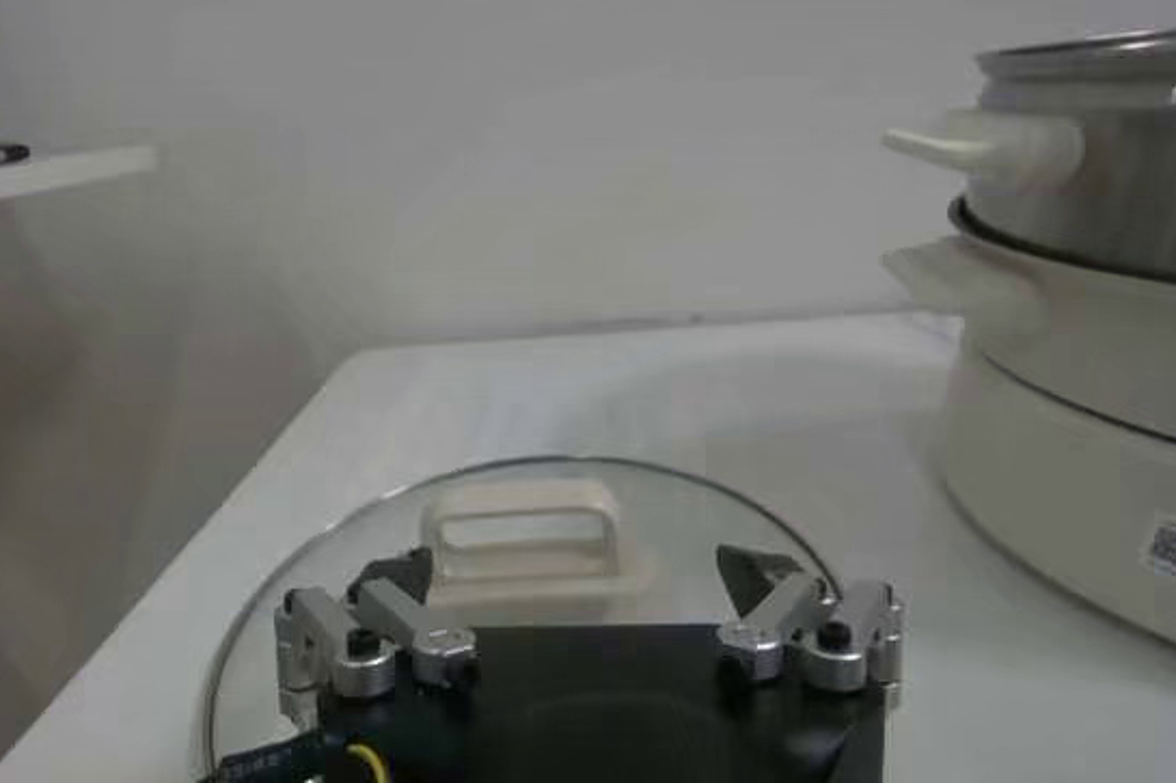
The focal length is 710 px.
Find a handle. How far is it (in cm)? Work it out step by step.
Location: (1019, 149)
Edge pixels: (883, 140), (1081, 156)
Size in the image = √((1081 - 883)² + (156 - 140)²) = 199 px
Real size ≈ 7.8 cm
Depth = focal length · real size / size in the image = 710 · 7.8 / 199 = 27.8 cm
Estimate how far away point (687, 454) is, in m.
0.453
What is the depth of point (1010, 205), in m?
0.295
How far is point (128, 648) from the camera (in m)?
0.338
